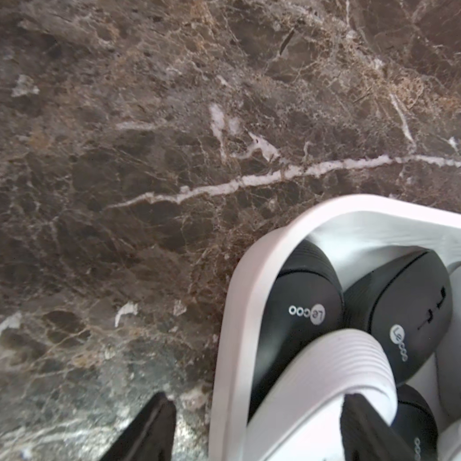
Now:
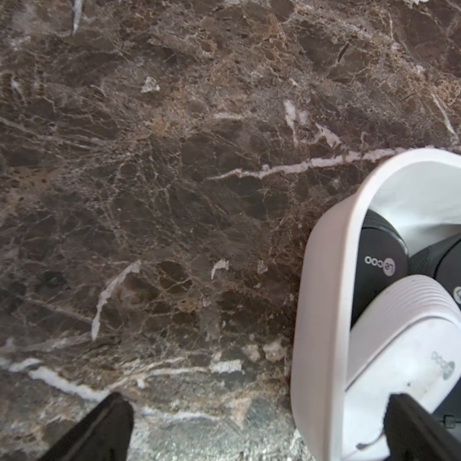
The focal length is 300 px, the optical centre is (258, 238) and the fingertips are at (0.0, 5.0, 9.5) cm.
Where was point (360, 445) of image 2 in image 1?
out of view
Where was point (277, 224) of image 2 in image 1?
[199, 256]
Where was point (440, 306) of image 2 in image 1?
[363, 373]
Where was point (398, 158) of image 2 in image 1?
[328, 205]
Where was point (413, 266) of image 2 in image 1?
[352, 299]
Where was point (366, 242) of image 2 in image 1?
[291, 291]
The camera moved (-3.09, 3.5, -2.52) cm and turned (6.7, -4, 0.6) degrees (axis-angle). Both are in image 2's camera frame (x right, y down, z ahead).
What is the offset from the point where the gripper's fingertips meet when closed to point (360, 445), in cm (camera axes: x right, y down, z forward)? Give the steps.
In image 1: out of view, so can't triangulate
Depth by eye ≈ 13.7 cm
Right of the camera ≈ 4.7 cm
Down from the camera ≈ 8.9 cm
From the fingertips = (right, down, depth) − fingertips = (4.7, 8.9, 13.7) − (0.0, 5.0, 9.5) = (4.7, 3.9, 4.2) cm
Would the fingertips close on that exact spot? no
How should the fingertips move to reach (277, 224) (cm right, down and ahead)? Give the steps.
In image 1: (199, 256)
Lens distortion: small
Without the rotation = (199, 256) rotated by (-6.7, 4, -0.6) degrees = (220, 292)
Parallax in y = 292 − 224 = 68 px
Pixels from centre = 292 − 238 = 54 px
Depth = (focal length × move down − pixels from centre × move ahead) / parallax = (300 × 3.5 − 54 × (-2.52)) / 68 = (1050 − (-136.08)) / 68 = 1186.08 / 68 = 17.4 cm
Right of the camera = (x − centre x) × depth / focal length = (277 − 258) × 17.4 / 300 = 1.1 cm
Down from the camera = (y − centre y) × depth / focal length = (224 − 238) × 17.4 / 300 = -0.8 cm
From the fingertips = (right, down, depth) − fingertips = (1.1, -0.8, 17.4) − (0.0, 5.0, 9.5) = (1.1, -5.8, 7.9) cm
Would the fingertips close on that exact spot? no
